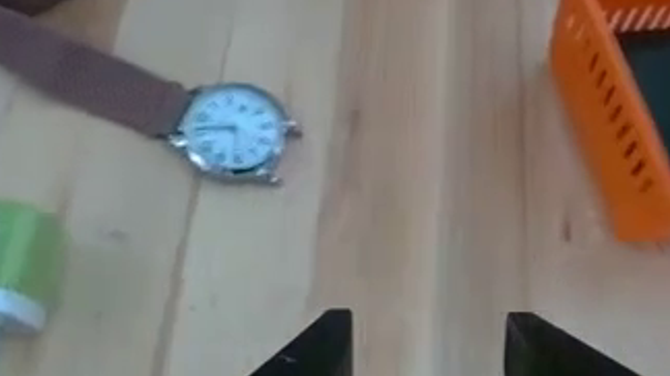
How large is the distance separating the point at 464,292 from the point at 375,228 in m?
0.040

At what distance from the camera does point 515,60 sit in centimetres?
28.5

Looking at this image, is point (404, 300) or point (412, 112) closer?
point (404, 300)

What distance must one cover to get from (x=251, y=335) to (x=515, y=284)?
0.097m

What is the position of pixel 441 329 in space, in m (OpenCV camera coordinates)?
(0.037, 0.050, 0.233)

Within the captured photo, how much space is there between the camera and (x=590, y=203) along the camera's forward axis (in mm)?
259

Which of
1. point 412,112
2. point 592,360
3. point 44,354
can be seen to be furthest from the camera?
point 412,112

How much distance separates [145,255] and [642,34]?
0.698ft

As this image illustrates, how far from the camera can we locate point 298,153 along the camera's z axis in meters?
0.257

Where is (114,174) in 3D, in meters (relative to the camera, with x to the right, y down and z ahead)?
(-0.079, -0.005, 0.247)

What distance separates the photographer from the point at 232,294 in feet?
0.761

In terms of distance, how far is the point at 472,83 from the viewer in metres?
0.278

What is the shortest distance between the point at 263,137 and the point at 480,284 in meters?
0.096

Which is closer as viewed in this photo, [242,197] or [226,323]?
[226,323]

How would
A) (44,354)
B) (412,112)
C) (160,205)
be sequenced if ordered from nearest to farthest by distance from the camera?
(44,354), (160,205), (412,112)

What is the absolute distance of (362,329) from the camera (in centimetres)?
23.0

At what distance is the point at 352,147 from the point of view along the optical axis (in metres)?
0.260

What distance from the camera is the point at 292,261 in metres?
0.239

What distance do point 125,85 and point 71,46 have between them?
2.3 cm

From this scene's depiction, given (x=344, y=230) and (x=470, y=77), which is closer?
(x=344, y=230)

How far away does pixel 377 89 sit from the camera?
10.74 inches

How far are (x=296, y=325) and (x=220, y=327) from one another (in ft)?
0.084

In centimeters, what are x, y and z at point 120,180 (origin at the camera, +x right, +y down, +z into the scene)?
(-7.7, -0.2, 24.6)
